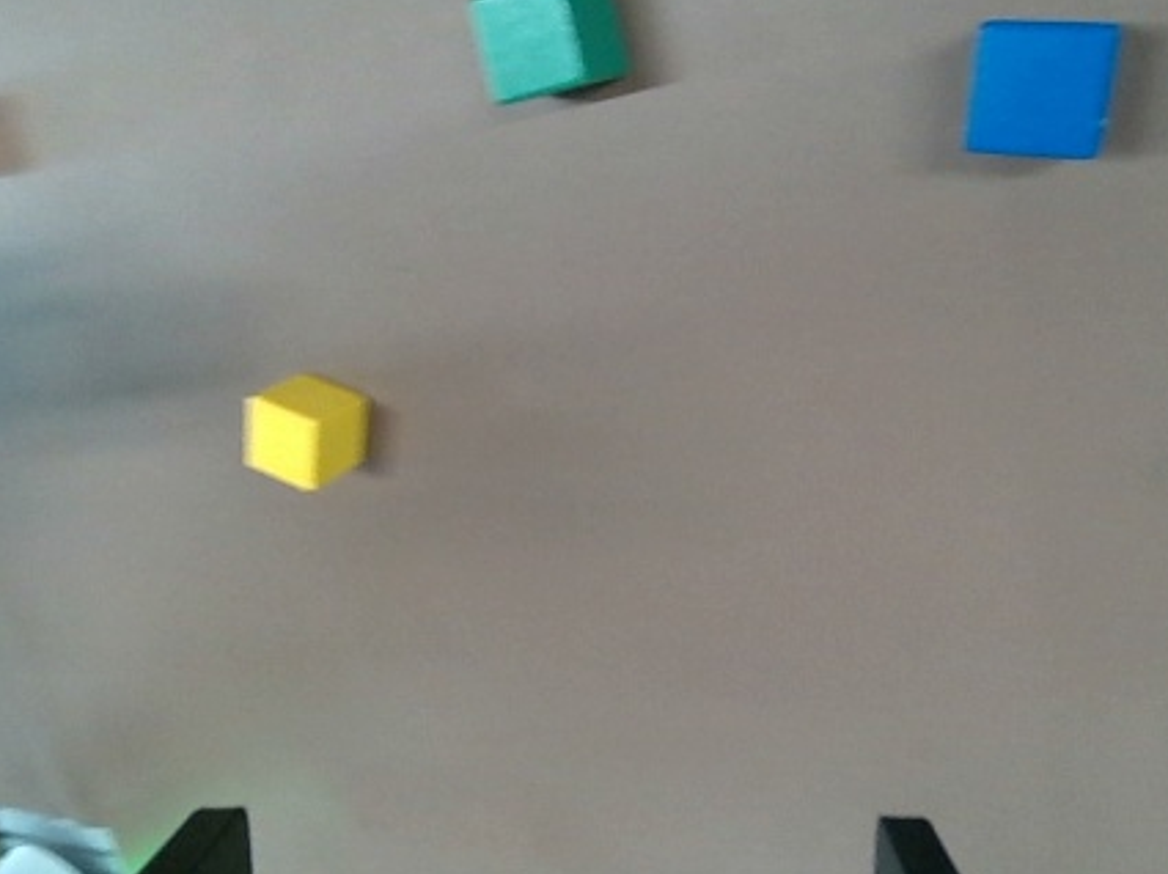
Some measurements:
Question: Splitting the image with a vertical line between the green cube seen at 548,31 and the blue block seen at 1042,72, is the green cube seen at 548,31 in the left or right part? Return JSON.
Answer: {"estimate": "left"}

Question: Listing them right to left as the camera sees them, which should I name first, the blue block seen at 1042,72 or the green cube seen at 548,31? Return JSON.
Answer: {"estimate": "the blue block"}

